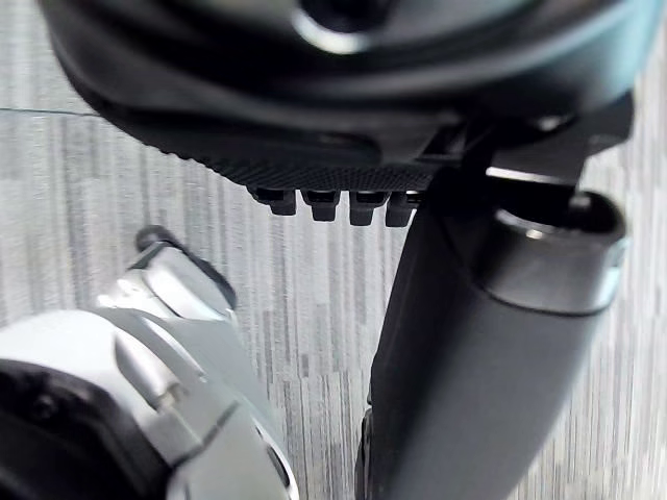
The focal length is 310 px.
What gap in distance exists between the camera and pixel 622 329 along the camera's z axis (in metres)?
0.97

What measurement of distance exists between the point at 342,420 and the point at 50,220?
24.30 inches

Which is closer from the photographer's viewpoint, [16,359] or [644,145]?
[16,359]

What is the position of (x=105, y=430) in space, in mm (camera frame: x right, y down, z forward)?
(-46, 31, 59)

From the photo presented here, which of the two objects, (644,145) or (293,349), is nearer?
(293,349)

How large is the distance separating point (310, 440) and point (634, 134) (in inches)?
48.51

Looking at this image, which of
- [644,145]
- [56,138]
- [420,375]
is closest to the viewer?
[420,375]

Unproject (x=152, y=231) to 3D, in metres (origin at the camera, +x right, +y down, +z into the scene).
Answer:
(-0.321, -0.060, 0.512)

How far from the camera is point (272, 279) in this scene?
0.58 meters

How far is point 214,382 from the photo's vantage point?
8.5cm

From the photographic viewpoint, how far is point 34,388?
0.190ft

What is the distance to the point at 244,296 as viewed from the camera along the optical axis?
0.57 meters

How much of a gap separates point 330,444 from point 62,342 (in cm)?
68.0

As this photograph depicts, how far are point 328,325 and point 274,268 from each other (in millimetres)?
160

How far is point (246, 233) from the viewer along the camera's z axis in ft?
1.85

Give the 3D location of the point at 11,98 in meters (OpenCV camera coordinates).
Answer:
(-0.491, -0.249, 0.437)

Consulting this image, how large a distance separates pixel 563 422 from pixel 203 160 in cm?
116.2

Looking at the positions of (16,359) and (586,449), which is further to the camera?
(586,449)

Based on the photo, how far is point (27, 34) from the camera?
43.5 cm

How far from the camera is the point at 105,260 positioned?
19.46 inches

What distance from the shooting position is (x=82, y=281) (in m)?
0.49

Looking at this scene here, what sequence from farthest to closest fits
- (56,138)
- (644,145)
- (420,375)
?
(644,145) > (56,138) > (420,375)

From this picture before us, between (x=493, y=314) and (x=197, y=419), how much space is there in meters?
0.07
